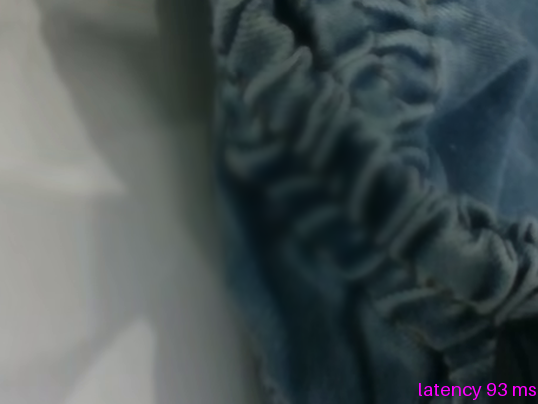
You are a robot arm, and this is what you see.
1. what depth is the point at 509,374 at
11.0 centimeters
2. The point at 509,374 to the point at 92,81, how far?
12.9 centimeters
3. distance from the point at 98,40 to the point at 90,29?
0.3 centimeters
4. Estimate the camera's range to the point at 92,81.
19.1 centimeters
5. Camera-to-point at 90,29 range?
18.9 centimeters
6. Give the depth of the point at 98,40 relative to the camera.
19.0 centimeters
